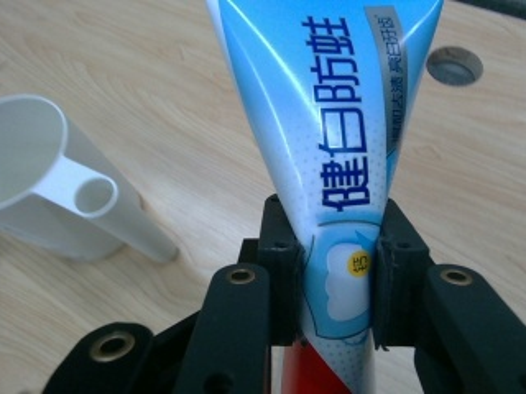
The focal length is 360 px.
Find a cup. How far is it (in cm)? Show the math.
Pixel: (22, 176)
Opposite edges: (42, 247), (84, 135)
Span in pixels = √((84 − 42)² + (247 − 135)²) = 120 px
Physical span ≈ 7.4 cm
Depth = focal length × physical span ÷ span in pixels = 360 × 7.4 ÷ 120 = 22.2 cm
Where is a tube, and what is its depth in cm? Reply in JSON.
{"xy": [334, 140], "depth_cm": 7.8}
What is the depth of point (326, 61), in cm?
7.7
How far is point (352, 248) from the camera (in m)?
0.08
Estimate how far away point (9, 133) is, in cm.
20.5
